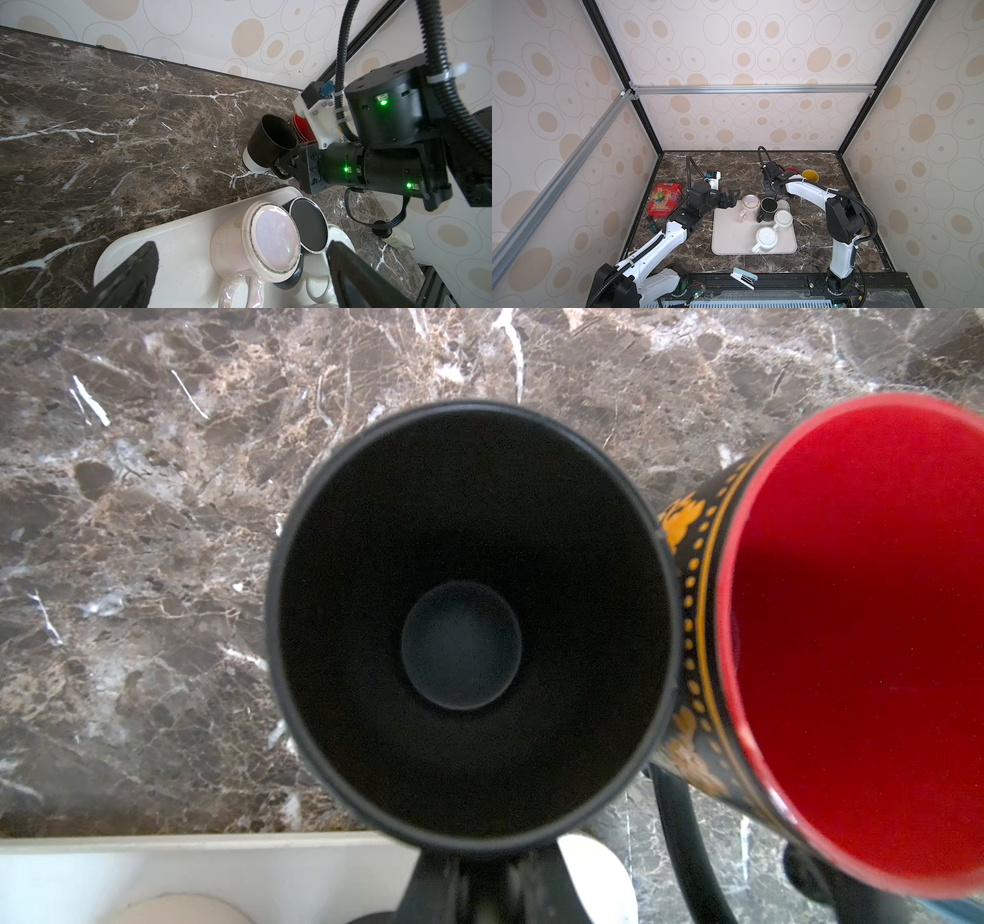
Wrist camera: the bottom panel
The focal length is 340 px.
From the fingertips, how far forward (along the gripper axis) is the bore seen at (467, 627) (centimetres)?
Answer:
7.3 centimetres
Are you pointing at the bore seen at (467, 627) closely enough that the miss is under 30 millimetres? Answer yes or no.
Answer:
yes
